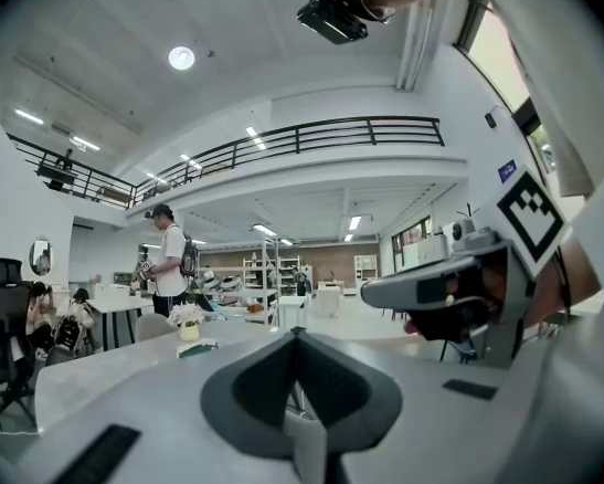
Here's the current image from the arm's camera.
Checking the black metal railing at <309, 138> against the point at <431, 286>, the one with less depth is the point at <431, 286>.
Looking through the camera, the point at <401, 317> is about 374 cm away.
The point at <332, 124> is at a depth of 271 cm.
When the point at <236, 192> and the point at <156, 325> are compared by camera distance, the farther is the point at <236, 192>.
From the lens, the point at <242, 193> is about 259 cm away.
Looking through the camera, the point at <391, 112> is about 265 cm away.
